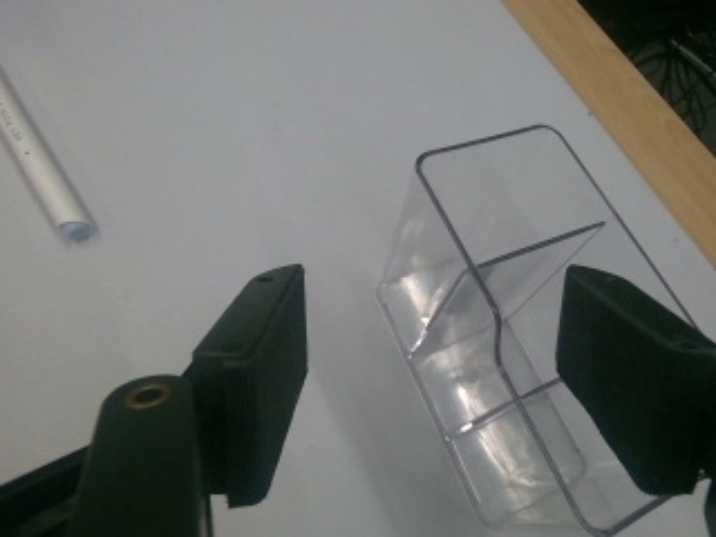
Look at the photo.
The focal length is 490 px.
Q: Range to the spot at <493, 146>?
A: 6.9 in
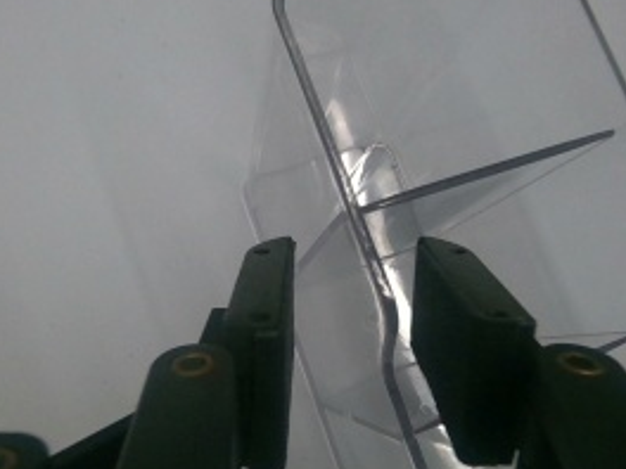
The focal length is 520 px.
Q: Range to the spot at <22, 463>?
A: 2.1 in
